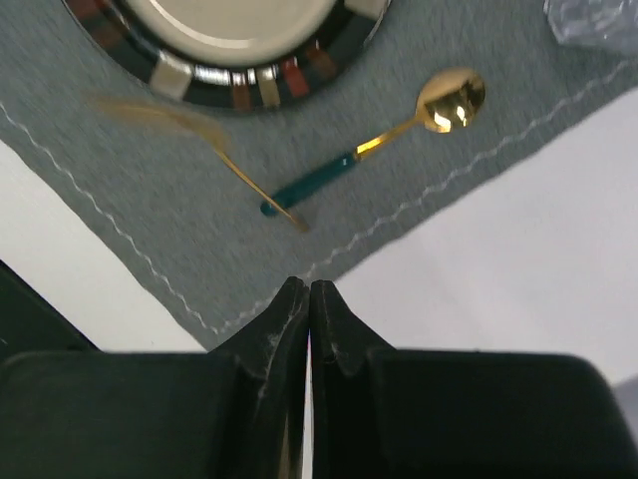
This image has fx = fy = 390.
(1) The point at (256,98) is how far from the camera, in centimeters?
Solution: 26.5
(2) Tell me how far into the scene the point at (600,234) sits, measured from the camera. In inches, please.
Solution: 12.7
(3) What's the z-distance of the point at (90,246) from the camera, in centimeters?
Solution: 33.8
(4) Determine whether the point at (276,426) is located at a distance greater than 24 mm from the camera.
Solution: yes
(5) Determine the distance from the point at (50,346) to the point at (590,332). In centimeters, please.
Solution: 52.2
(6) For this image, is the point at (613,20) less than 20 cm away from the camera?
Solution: no
